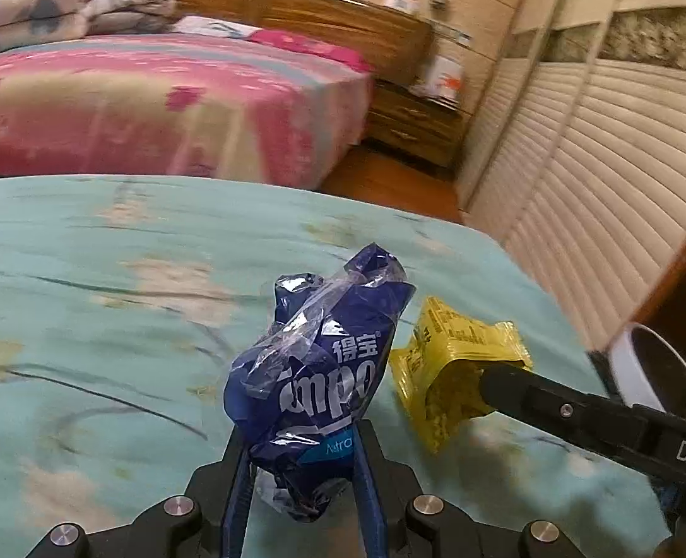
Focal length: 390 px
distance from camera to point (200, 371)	16.4 cm
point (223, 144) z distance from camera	54.7 cm
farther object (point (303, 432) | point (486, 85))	Point (486, 85)
